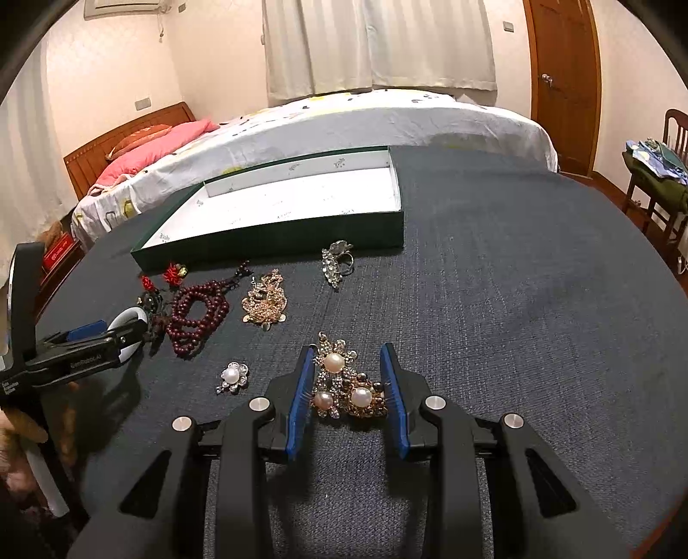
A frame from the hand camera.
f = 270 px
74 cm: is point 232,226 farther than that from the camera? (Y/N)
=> N
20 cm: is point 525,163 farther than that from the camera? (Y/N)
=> Y
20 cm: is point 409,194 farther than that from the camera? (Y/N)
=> Y
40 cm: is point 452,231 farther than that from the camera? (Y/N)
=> N
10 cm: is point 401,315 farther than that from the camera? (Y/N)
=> Y
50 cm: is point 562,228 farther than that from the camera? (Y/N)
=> N
